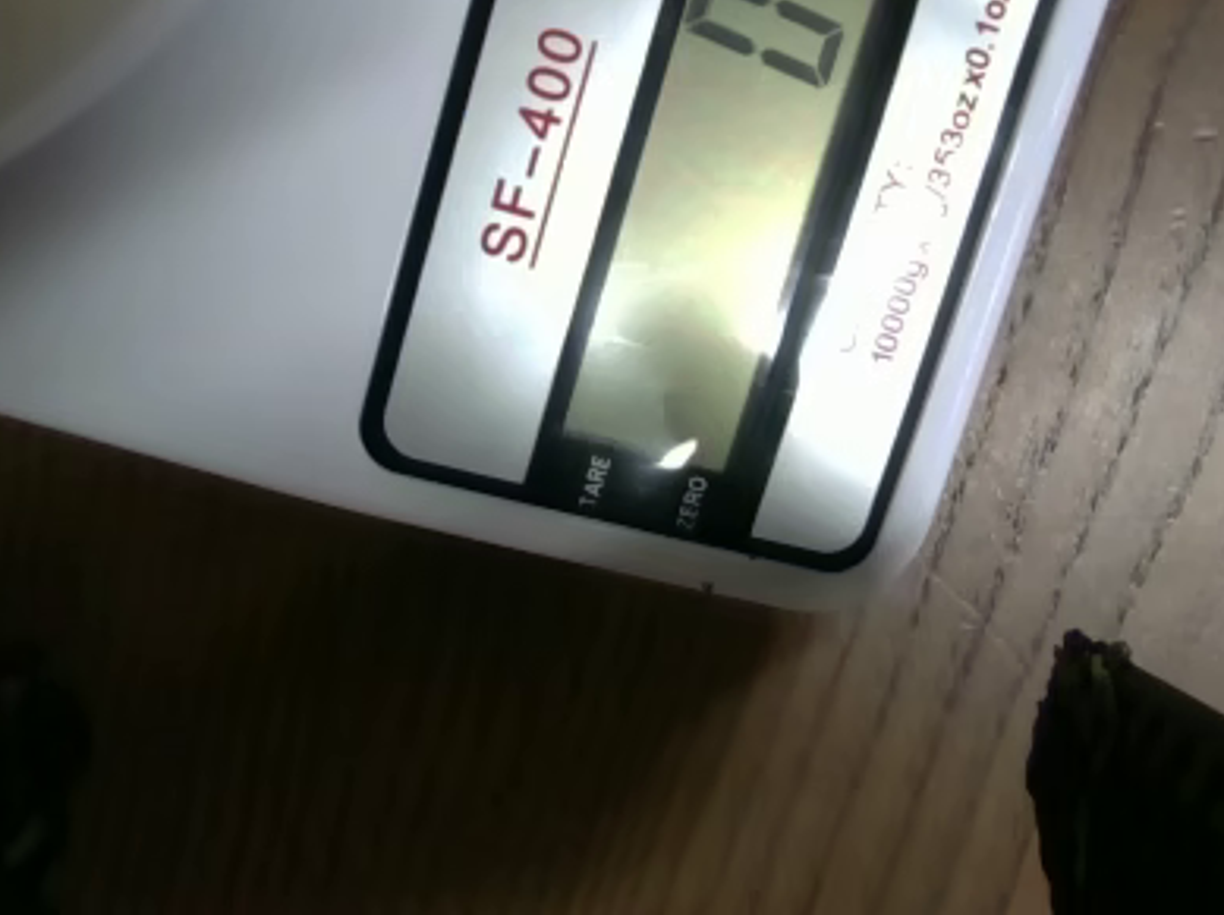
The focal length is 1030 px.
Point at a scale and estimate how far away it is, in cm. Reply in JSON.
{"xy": [511, 256], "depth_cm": 9.9}
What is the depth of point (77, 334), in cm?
9.7
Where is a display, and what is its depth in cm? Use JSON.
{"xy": [775, 17], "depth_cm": 10.0}
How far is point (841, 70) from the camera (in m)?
0.101
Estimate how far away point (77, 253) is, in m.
0.096
